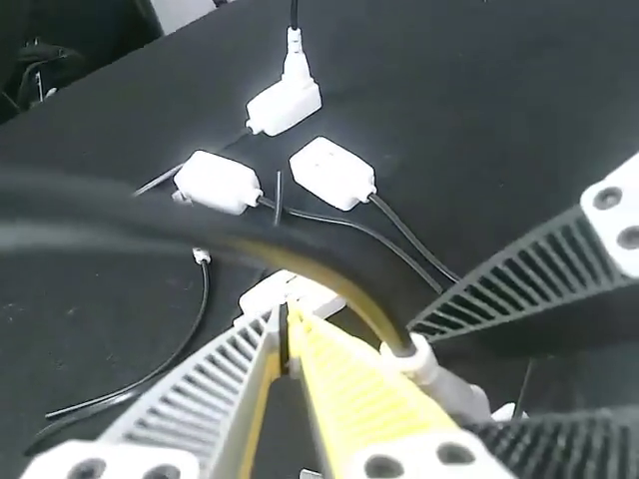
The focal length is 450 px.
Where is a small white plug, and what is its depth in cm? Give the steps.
Pixel: (333, 174)
Endpoints: (319, 197), (348, 151)
Size in pixels = √((348 − 319)² + (197 − 151)²) = 54 px
True size ≈ 3.4 cm
Depth = focal length × true size / size in pixels = 450 × 3.4 / 54 = 28.3 cm
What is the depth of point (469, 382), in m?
0.211
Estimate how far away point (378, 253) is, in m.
0.258
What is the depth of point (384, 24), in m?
0.386
